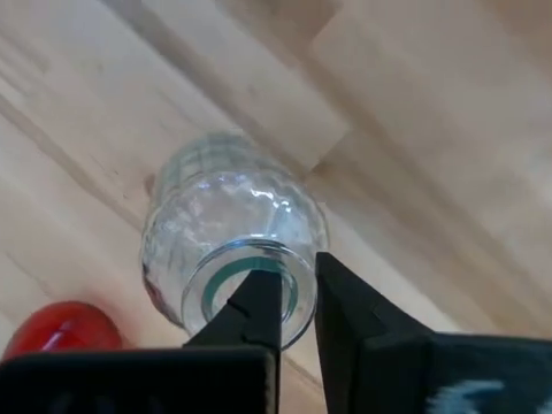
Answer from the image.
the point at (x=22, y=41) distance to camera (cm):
22.5
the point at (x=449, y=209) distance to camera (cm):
22.2
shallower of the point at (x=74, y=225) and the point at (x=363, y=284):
point at (x=363, y=284)
